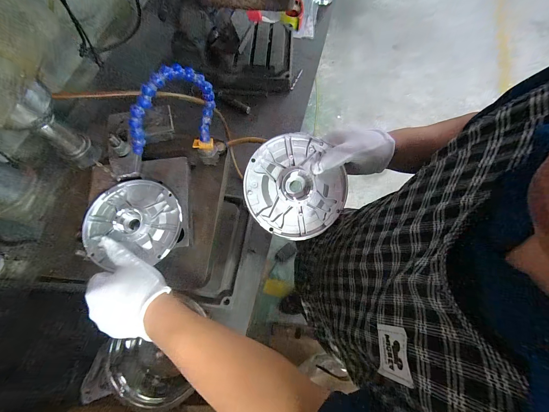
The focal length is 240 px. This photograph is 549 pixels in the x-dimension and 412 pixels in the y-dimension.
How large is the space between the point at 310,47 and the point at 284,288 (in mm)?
1140

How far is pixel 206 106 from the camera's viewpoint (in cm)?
33.9

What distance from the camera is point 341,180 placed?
322 mm

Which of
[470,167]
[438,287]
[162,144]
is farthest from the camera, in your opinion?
[162,144]

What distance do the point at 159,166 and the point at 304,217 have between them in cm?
25.3

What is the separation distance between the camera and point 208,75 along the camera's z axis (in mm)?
821

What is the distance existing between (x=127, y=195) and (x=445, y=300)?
0.412 metres

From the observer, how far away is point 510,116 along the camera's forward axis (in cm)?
21.6

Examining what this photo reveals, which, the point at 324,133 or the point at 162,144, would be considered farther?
the point at 324,133

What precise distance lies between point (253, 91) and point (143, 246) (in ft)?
2.320

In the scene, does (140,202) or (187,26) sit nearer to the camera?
(140,202)

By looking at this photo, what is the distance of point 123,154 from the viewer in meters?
0.374

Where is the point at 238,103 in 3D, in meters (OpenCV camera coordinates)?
(-0.130, -0.369, 0.862)

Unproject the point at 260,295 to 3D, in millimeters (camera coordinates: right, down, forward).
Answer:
(-72, 462, 1236)

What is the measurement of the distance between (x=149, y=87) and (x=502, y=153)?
0.349 m

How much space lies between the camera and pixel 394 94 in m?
1.699

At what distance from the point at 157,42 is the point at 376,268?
101.8cm

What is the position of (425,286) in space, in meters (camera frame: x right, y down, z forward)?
(0.124, 0.066, 0.196)

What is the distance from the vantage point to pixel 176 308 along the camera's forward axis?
285 millimetres

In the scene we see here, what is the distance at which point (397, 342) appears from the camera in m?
0.209

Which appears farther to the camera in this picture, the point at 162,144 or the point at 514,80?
the point at 514,80

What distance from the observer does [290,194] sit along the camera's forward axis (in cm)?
32.1

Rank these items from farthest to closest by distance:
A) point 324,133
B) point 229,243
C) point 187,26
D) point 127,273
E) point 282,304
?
point 324,133, point 282,304, point 187,26, point 229,243, point 127,273
